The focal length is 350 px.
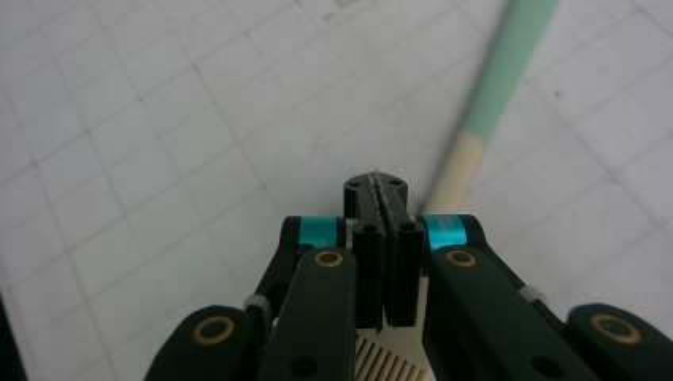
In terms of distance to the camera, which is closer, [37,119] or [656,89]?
[656,89]

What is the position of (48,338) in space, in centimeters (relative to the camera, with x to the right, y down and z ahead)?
(-9.7, 5.0, 11.5)

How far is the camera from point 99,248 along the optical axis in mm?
121

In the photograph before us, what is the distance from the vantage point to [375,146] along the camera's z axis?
0.385ft

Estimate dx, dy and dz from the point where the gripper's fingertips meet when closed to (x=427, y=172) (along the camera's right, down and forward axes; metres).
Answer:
(0.021, -0.012, 0.001)

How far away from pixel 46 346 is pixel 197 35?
0.123 m

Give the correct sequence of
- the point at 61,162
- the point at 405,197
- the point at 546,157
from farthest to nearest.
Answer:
the point at 61,162, the point at 546,157, the point at 405,197

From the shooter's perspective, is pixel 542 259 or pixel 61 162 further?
pixel 61 162

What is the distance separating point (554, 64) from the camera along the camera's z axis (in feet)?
0.384

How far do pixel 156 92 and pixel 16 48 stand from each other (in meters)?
0.072

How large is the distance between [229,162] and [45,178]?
7.3 centimetres

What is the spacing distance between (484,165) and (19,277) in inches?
6.51

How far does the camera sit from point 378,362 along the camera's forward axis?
9.0cm

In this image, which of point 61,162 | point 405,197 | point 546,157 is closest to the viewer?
point 405,197

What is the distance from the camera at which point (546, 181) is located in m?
0.108

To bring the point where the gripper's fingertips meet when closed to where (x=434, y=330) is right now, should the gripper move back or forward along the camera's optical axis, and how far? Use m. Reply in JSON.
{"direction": "back", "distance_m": 0.045}

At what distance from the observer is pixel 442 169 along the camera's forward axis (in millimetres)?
113

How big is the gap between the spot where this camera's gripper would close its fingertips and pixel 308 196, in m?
0.019

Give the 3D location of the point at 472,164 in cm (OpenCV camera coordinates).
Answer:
(4.4, -0.8, 11.2)

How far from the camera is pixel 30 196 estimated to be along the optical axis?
129 millimetres

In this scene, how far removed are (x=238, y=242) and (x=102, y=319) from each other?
0.173 feet

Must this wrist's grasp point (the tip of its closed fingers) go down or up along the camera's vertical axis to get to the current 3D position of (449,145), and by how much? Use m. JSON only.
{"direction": "up", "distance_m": 0.021}

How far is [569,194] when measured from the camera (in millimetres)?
107

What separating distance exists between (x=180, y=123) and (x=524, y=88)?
0.123 m

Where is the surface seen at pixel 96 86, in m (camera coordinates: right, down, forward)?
(-0.096, -0.041, 0.137)

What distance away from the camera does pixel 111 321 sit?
0.114 m
